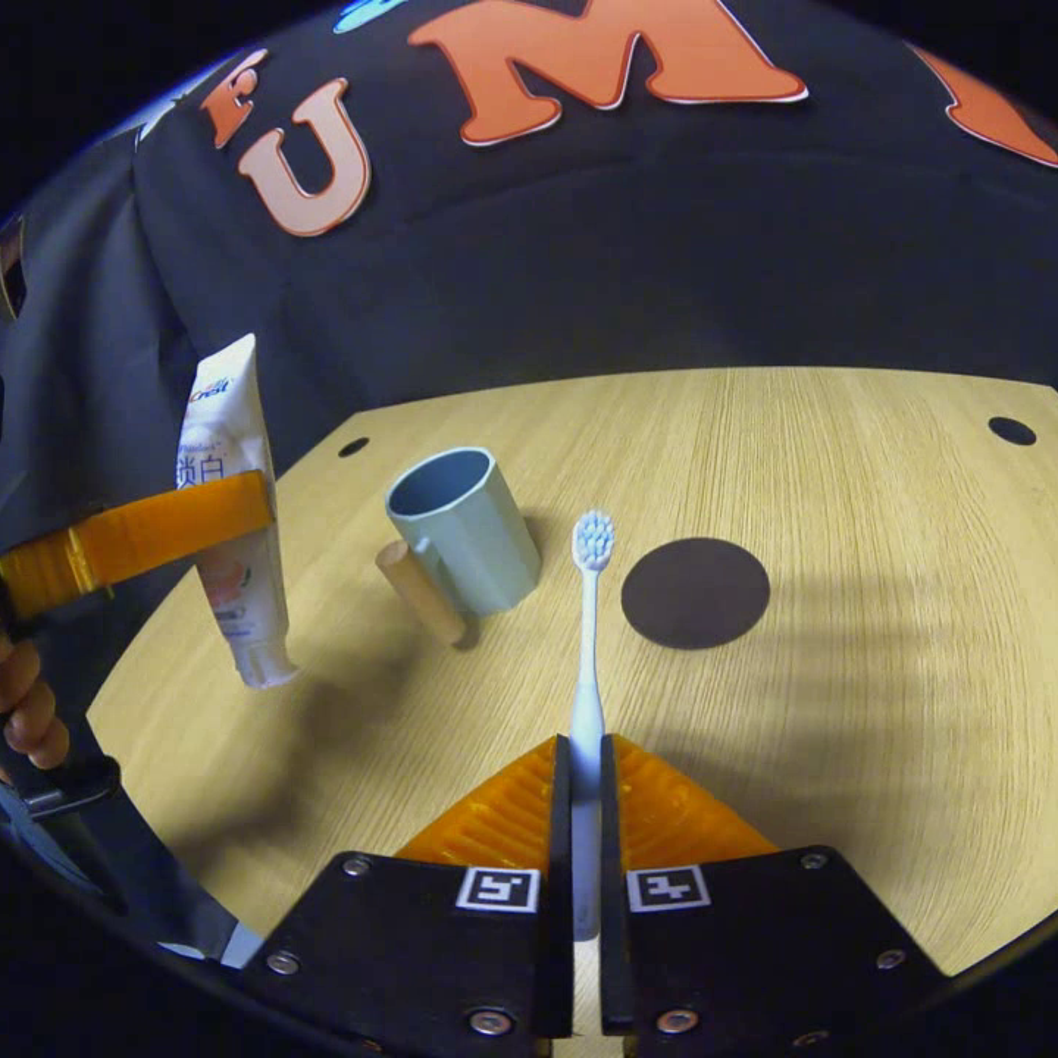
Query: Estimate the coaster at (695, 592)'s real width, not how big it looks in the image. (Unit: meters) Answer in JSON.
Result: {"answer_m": 0.089}
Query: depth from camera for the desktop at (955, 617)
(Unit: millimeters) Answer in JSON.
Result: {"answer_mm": 201}
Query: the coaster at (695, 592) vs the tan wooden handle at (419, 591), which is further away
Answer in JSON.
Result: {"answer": "coaster"}
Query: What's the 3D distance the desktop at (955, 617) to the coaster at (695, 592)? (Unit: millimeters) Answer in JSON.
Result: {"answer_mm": 162}
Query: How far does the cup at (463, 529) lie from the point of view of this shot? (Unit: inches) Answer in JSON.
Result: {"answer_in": 10.0}
